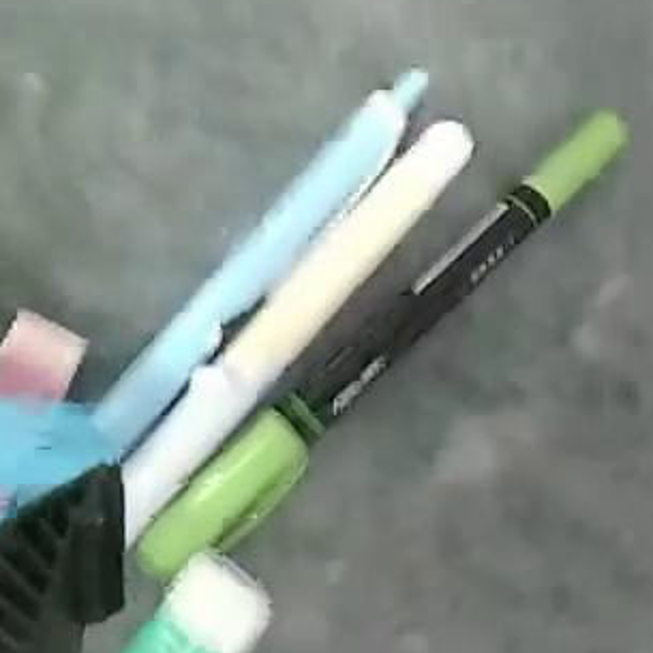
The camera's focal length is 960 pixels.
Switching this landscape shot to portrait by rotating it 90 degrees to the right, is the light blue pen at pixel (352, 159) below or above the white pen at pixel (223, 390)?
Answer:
Below
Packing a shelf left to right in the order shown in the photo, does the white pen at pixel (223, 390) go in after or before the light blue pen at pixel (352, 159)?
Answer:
Before
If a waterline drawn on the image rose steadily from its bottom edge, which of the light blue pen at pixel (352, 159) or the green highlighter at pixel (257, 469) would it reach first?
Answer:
The green highlighter
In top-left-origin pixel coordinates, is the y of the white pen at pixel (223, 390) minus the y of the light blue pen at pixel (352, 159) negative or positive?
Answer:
Positive
